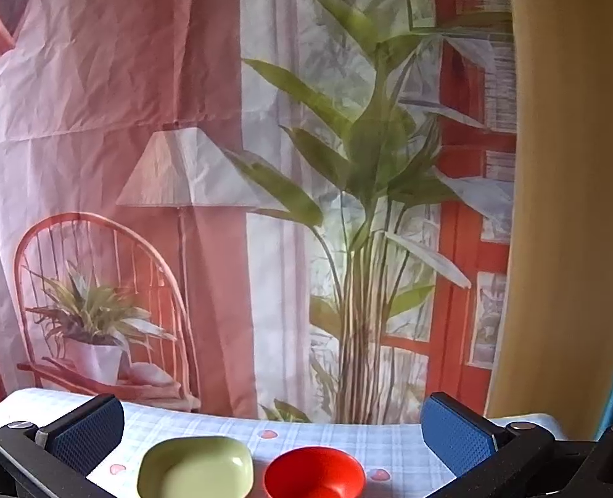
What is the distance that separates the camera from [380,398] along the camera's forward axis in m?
0.72

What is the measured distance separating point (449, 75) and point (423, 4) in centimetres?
10.7

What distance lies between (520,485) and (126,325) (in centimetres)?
80.1

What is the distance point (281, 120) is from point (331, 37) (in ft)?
0.46

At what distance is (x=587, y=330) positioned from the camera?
0.64 metres

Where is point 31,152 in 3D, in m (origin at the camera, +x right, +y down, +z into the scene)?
(-0.501, -0.189, 0.727)

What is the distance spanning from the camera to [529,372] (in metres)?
0.66

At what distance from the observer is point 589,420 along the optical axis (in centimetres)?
67.9

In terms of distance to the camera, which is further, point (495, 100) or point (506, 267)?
point (506, 267)

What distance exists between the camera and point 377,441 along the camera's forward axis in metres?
0.62

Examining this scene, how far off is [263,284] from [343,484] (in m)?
0.33

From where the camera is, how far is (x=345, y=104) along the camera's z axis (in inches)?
24.33

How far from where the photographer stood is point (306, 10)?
59.1cm

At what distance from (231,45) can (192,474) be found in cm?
60.3

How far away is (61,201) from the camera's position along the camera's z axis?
0.74 meters

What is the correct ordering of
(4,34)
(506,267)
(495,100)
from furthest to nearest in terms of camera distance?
(4,34) → (506,267) → (495,100)

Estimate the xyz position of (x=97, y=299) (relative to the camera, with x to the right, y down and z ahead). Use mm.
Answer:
(-379, 89, 775)

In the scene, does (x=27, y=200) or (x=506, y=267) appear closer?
(x=506, y=267)

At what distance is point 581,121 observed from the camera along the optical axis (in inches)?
22.25

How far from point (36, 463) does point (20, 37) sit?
89.5 cm

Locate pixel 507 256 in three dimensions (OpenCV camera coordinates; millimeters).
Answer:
(290, 6, 622)

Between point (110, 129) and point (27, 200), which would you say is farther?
point (27, 200)

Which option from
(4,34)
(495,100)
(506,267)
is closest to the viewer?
(495,100)
